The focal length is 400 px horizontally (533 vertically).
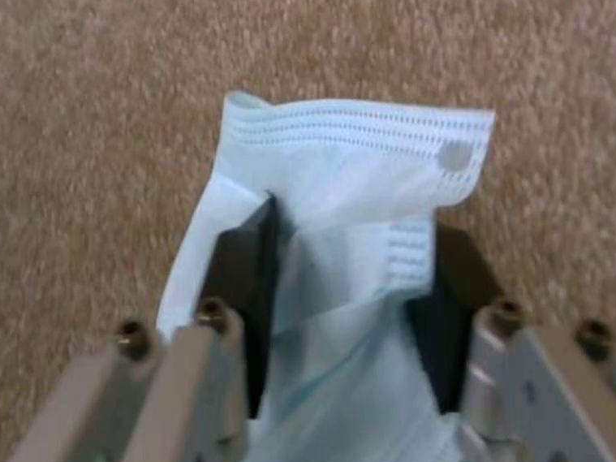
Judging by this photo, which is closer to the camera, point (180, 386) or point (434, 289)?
point (180, 386)

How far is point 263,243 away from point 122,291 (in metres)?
0.077

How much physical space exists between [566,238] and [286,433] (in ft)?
0.331

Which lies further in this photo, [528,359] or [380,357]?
[380,357]

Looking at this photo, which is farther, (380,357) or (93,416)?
(380,357)

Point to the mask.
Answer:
(365, 175)

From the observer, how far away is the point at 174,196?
15.5 centimetres

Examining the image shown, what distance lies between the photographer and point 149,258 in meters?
0.150

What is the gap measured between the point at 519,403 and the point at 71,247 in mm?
160

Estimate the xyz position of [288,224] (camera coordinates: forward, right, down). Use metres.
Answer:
(0.126, -0.006, -0.002)

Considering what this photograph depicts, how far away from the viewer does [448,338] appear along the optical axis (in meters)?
0.089

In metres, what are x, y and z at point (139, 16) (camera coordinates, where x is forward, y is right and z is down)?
(0.177, -0.077, -0.073)

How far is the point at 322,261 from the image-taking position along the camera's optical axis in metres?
0.113

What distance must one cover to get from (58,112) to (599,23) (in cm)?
22.0

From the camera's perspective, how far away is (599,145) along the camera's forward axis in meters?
0.134

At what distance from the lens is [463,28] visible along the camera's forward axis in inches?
5.94

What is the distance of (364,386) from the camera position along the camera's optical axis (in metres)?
0.111

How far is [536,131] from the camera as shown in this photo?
5.43 inches
